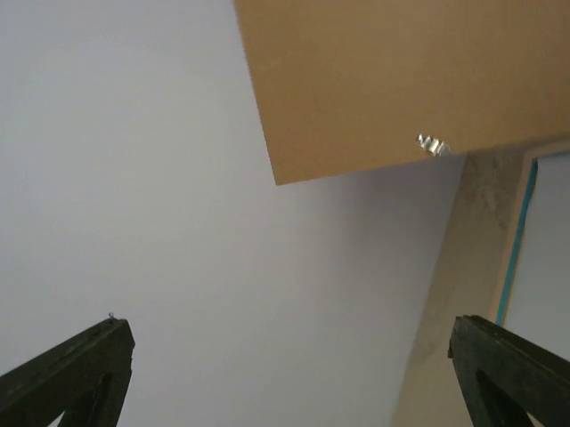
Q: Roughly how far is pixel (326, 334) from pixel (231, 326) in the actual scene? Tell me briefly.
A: Roughly 16.5 centimetres.
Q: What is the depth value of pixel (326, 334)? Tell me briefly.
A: 60.0 centimetres, roughly.
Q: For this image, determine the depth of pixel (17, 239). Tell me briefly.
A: About 49.6 centimetres from the camera.
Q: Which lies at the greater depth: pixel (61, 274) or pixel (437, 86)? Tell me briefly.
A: Farther: pixel (61, 274)
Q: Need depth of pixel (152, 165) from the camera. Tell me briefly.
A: That's 53.6 centimetres.
